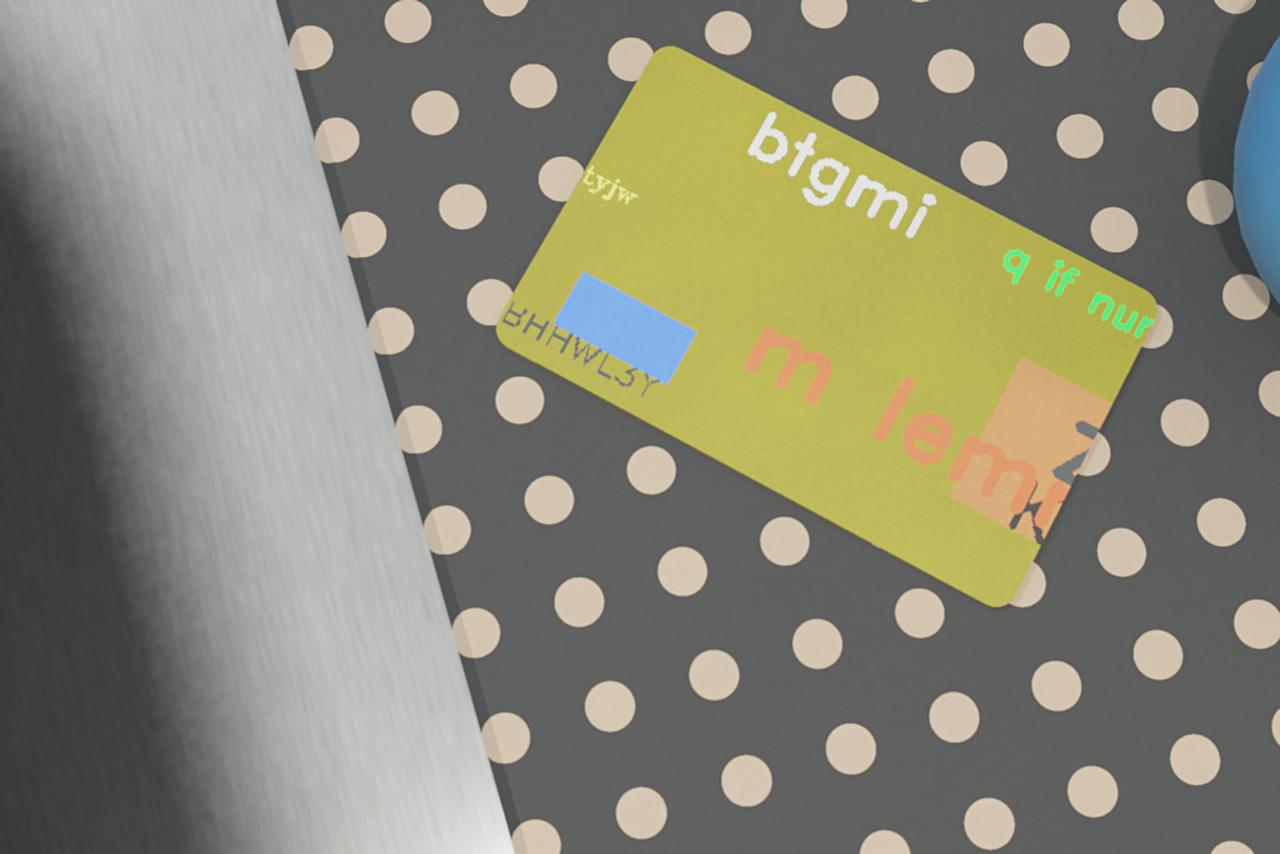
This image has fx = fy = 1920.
Tell me the distance between the camera and the card located at (830,324). Measure in cm. Digits only.
28.7
Tell me the distance from the viewpoint to the spot at pixel (105,84). Measure in cm. Digits only.
111.3
Range to the spot at pixel (736,295)? Measure in cm. Digits only.
28.8
how far the card located at (830,324) from the spot at pixel (1080,366)
Measure in cm. Digits only.
3.8
If I drew a straight line from the spot at pixel (938,232) to the spot at pixel (1074,309), how long would it be? Measure in cm. Digits only.
2.3
Any idea how far the spot at pixel (387,566) is from the spot at pixel (736,295)? Measure in cm. Digits only.
79.1
Give me the range from the camera to the spot at pixel (387,566). Measure in cm. Digits only.
105.8
